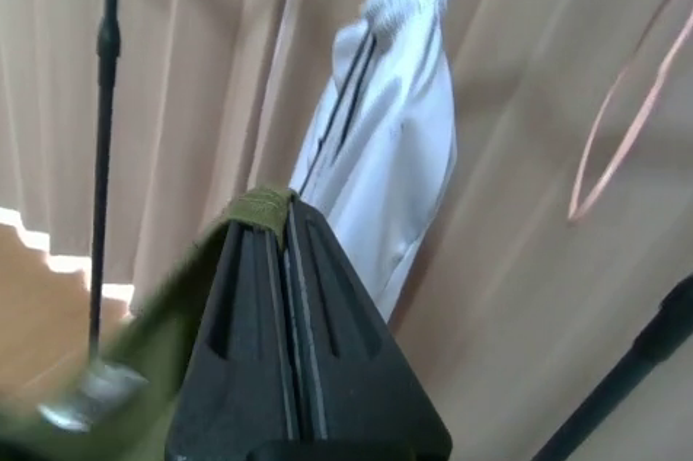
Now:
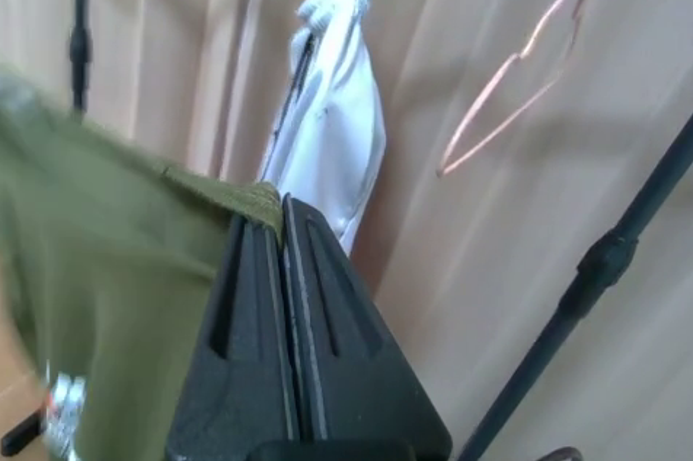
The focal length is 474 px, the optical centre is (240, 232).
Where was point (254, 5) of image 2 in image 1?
[293, 0]
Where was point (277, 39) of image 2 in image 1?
[316, 37]
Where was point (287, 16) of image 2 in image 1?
[329, 13]
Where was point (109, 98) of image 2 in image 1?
[136, 94]
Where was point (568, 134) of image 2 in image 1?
[634, 151]
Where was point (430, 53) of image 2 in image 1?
[483, 58]
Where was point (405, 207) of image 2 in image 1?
[445, 221]
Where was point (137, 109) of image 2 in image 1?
[164, 107]
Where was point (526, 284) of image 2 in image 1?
[574, 310]
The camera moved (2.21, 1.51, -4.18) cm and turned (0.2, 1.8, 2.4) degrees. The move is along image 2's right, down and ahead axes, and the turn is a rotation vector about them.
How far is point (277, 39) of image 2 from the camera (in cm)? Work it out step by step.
Same point in image 1: (316, 37)
Lens distortion: small
Corrected for the turn = (316, 37) rotated by (-0.2, -1.8, -2.4) degrees = (293, 37)
Shift in x = 293 − 277 = 16 px
Pixels from centre = 293 − 240 = 53 px
Depth = (focal length × move right − pixels from centre × move ahead) / shift = (474 × 2.21 − 53 × (-4.18)) / 16 = (1047.54 − (-221.54)) / 16 = 1269.08 / 16 = 79.3 cm
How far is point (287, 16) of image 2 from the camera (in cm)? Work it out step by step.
Same point in image 1: (329, 13)
Lens distortion: small
Corrected for the turn = (329, 13) rotated by (-0.2, -1.8, -2.4) degrees = (304, 13)
Shift in x = 304 − 287 = 17 px
Pixels from centre = 304 − 240 = 64 px
Depth = (focal length × move right − pixels from centre × move ahead) / shift = (474 × 2.21 − 64 × (-4.18)) / 17 = (1047.54 − (-267.52)) / 17 = 1315.06 / 17 = 77.4 cm
